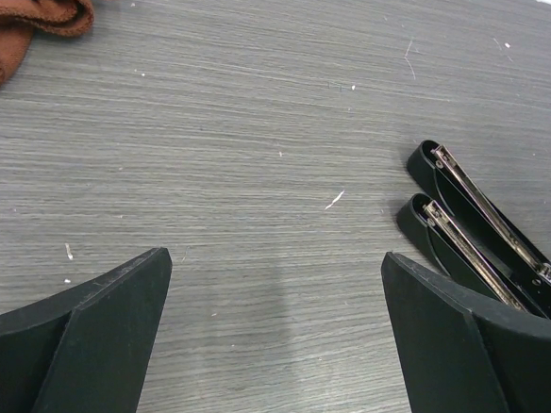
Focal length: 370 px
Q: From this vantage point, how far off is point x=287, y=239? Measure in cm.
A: Point x=287, y=239 sits about 26.4 centimeters away.
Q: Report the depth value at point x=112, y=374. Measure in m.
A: Roughly 0.098 meters from the viewpoint.
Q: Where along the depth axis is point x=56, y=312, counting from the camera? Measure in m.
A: That's 0.082 meters.
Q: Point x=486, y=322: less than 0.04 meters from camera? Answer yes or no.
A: No.
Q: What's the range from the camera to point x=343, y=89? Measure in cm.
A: Around 34.3 centimeters.
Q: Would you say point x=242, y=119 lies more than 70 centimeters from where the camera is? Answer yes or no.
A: No.
